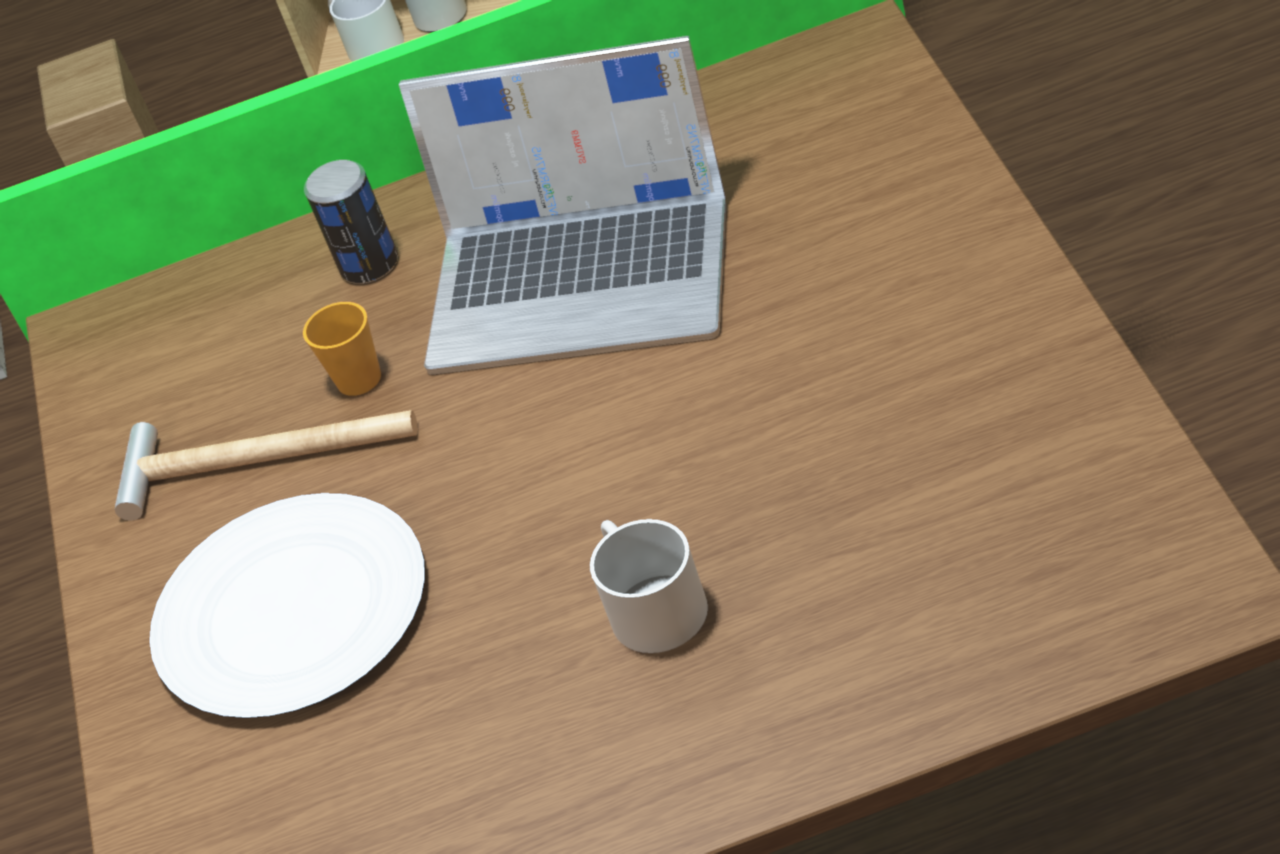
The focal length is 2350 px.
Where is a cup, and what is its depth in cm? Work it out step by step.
Location: (344, 346)
Endpoints: (330, 305), (352, 395)
Apparent size = √((352 − 330)² + (395 − 305)²) = 93 px
Physical size ≈ 9.3 cm
Depth = focal length × physical size ÷ apparent size = 2350 × 9.3 ÷ 93 = 235.0 cm
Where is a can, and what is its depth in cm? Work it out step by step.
Location: (351, 221)
Endpoints: (327, 164), (376, 279)
Apparent size = √((376 − 327)² + (279 − 164)²) = 125 px
Physical size ≈ 13.2 cm
Depth = focal length × physical size ÷ apparent size = 2350 × 13.2 ÷ 125 = 248.2 cm
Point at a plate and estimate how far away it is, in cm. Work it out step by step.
Location: (287, 605)
Endpoints: (157, 670), (416, 540)
Apparent size = √((416 − 157)² + (670 − 540)²) = 290 px
Physical size ≈ 26.3 cm
Depth = focal length × physical size ÷ apparent size = 2350 × 26.3 ÷ 290 = 213.1 cm
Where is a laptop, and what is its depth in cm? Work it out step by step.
Location: (571, 205)
Endpoints: (546, 58), (584, 354)
Apparent size = √((584 − 546)² + (354 − 58)²) = 298 px
Physical size ≈ 30.4 cm
Depth = focal length × physical size ÷ apparent size = 2350 × 30.4 ÷ 298 = 239.7 cm
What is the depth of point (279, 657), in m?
2.136
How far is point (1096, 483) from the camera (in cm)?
205.8
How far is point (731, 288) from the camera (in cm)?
234.7
